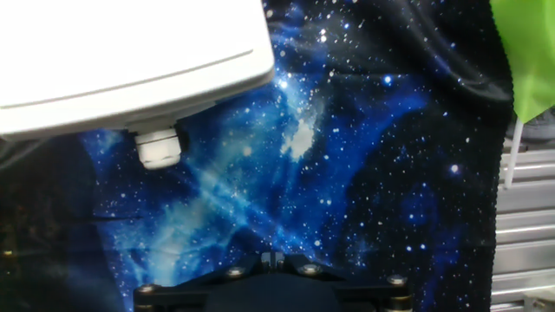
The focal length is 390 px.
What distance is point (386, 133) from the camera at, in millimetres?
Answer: 464 millimetres.
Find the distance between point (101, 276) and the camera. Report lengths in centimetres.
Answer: 43 centimetres.
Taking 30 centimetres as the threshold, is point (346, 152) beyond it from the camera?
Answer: Yes.
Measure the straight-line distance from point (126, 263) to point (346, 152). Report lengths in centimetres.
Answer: 28 centimetres.
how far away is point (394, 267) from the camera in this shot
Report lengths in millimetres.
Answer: 480 millimetres.
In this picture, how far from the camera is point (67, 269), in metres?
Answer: 0.42 metres.
